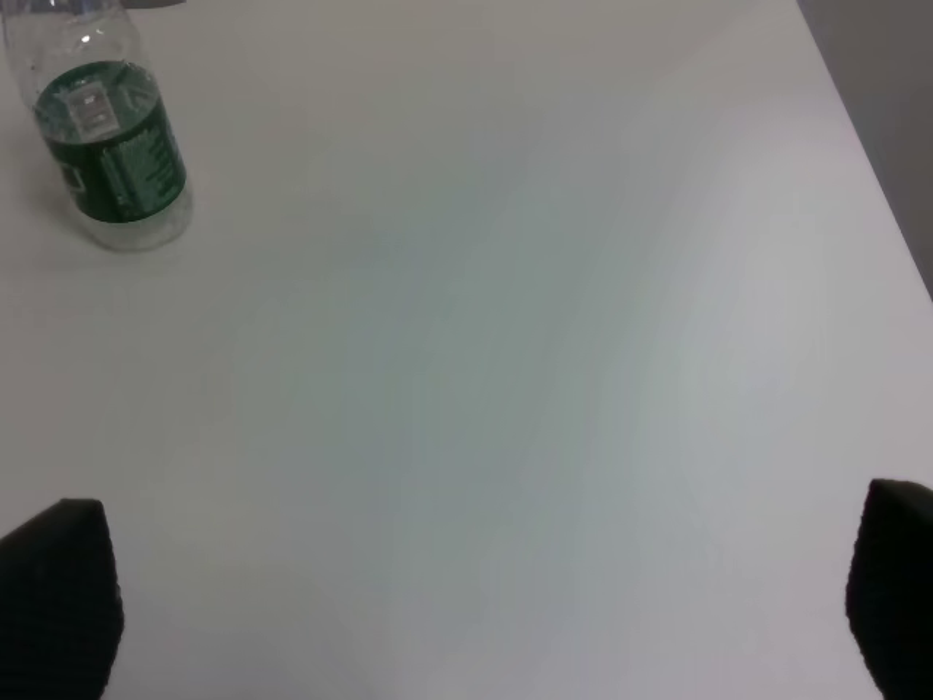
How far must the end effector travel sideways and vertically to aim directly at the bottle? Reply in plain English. Move 15.1 cm to the left and 4.4 cm up to align with the bottle.
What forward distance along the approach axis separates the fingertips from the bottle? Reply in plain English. 28.2 cm.
